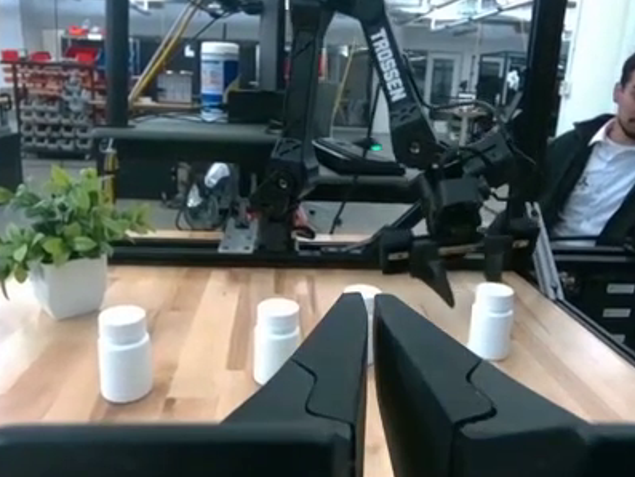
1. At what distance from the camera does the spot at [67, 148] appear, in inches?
167.6 in or so.
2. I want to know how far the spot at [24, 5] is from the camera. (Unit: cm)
Its depth is about 425.2 cm.
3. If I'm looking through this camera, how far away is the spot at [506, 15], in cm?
That's 419.9 cm.
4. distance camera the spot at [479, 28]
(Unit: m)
About 4.240 m from the camera.
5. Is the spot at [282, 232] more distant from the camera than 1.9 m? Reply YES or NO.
NO
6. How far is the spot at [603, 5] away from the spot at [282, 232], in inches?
The distance is about 130.1 in.
